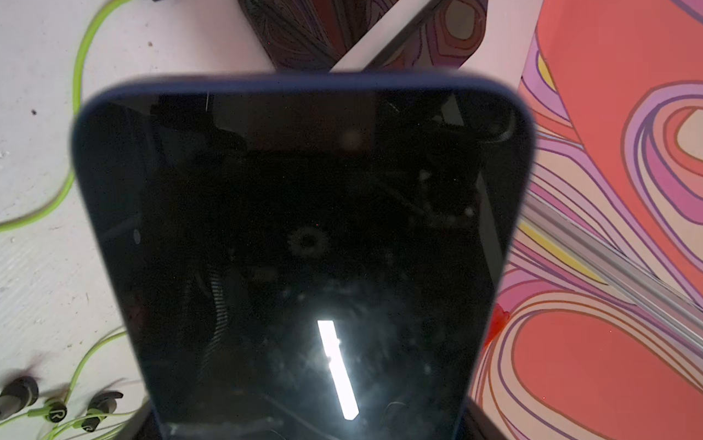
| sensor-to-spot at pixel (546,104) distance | 518mm |
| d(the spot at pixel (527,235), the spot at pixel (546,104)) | 240mm |
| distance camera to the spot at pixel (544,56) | 469mm |
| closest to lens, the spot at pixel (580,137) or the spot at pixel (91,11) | the spot at pixel (91,11) |
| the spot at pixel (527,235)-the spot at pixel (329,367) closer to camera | the spot at pixel (329,367) |
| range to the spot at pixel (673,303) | 604mm |
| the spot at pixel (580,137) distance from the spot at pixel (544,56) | 117mm |
